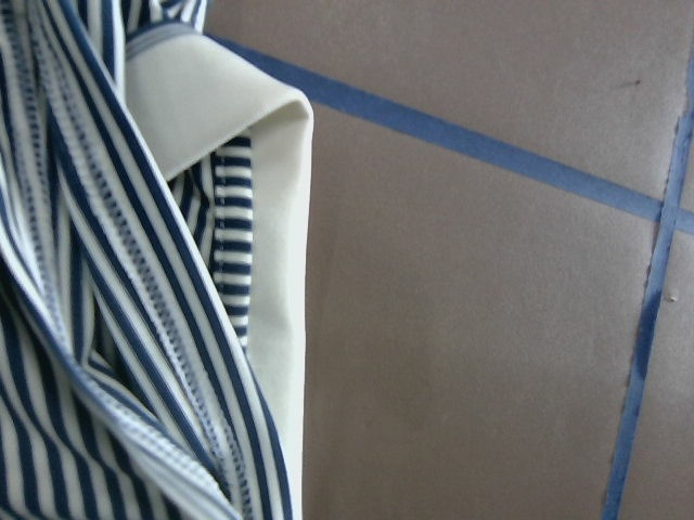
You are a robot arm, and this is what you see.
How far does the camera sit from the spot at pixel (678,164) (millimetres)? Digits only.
237

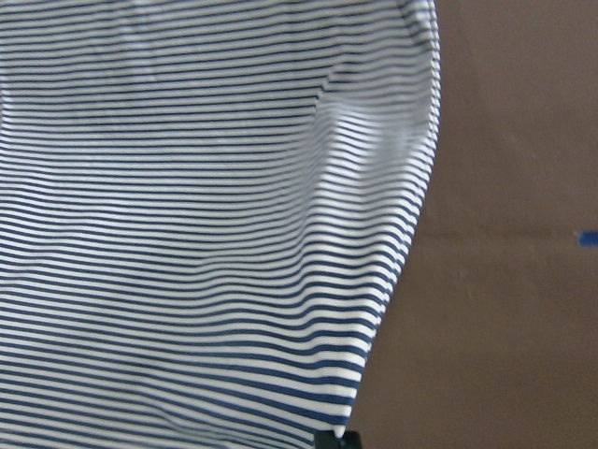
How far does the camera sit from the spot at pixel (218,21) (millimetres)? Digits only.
316

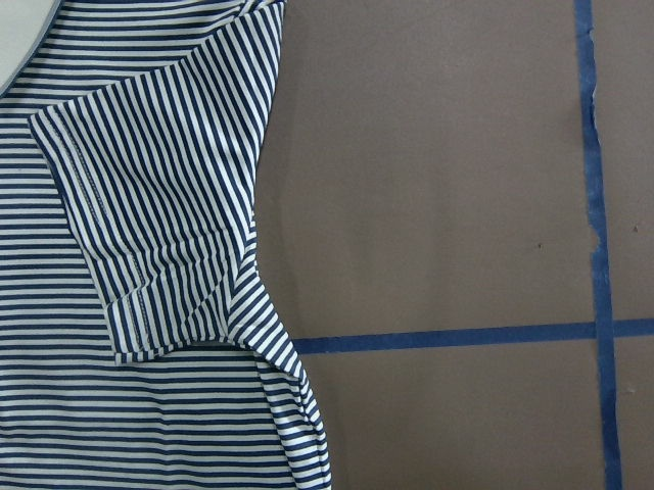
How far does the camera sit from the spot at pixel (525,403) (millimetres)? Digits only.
279

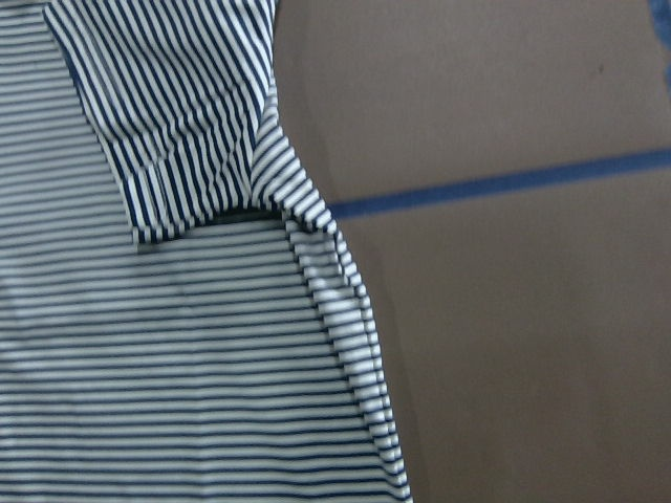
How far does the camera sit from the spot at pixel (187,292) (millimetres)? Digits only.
259

